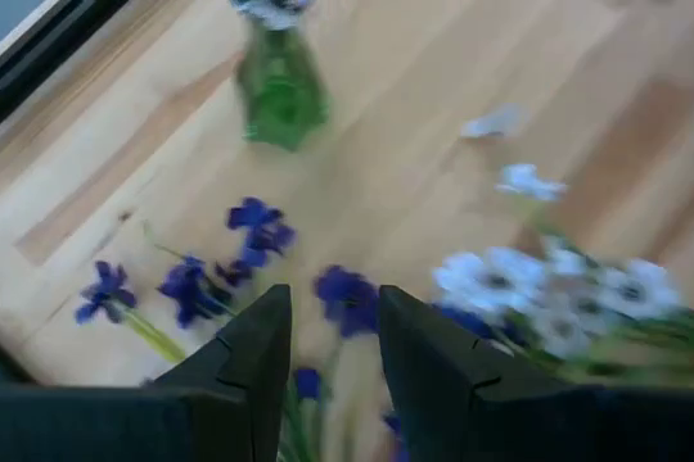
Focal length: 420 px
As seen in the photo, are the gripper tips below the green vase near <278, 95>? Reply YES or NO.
YES
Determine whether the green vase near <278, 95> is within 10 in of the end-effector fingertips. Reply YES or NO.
YES
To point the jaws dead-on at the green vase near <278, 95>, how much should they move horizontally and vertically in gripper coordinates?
left by 1.0 in, up by 1.9 in
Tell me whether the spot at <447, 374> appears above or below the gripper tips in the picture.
below
